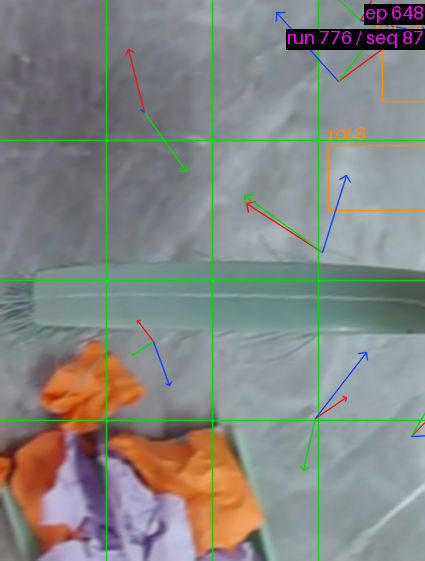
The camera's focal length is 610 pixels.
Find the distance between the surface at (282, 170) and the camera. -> approx. 30.3 cm
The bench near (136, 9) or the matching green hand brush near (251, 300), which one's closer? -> the matching green hand brush
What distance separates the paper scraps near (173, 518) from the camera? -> approx. 30.2 cm
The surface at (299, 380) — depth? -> approx. 32.0 cm
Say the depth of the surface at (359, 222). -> approx. 30.6 cm
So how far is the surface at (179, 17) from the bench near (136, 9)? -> approx. 2.3 cm
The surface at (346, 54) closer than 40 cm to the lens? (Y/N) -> Y
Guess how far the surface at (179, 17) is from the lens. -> approx. 29.1 cm
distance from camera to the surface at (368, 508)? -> approx. 33.2 cm
